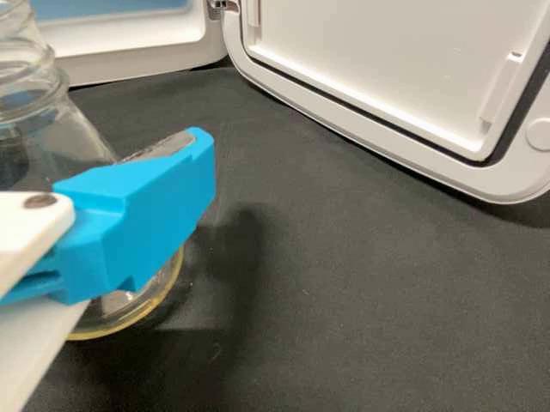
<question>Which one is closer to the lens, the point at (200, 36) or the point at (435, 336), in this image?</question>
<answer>point at (435, 336)</answer>
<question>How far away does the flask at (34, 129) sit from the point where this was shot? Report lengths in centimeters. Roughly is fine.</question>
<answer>12</answer>
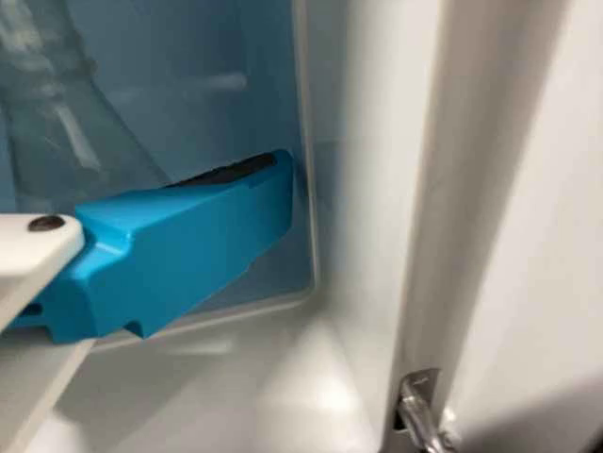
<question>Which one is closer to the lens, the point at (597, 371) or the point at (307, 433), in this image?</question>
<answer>point at (597, 371)</answer>
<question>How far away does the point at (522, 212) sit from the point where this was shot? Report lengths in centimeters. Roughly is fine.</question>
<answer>8</answer>
